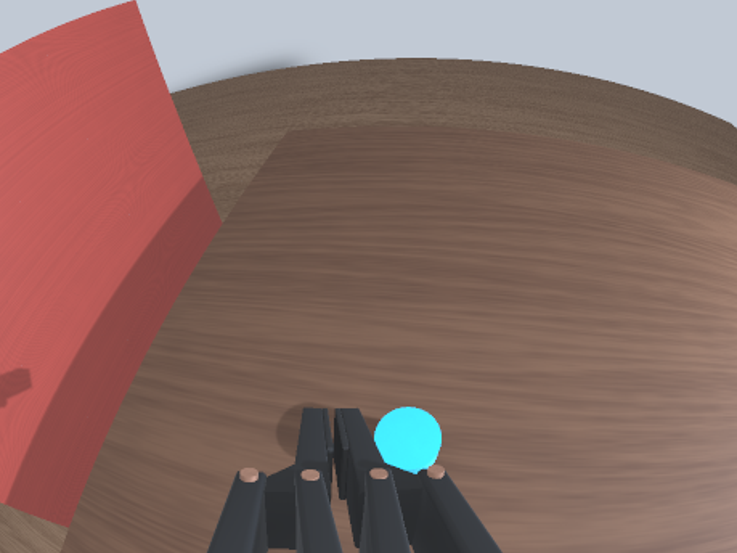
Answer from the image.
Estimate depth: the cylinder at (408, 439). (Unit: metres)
0.219 m
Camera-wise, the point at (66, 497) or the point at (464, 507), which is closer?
The point at (464, 507)
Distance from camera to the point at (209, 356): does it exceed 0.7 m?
No
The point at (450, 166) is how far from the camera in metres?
0.522 m
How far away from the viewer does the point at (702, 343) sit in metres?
0.282 m
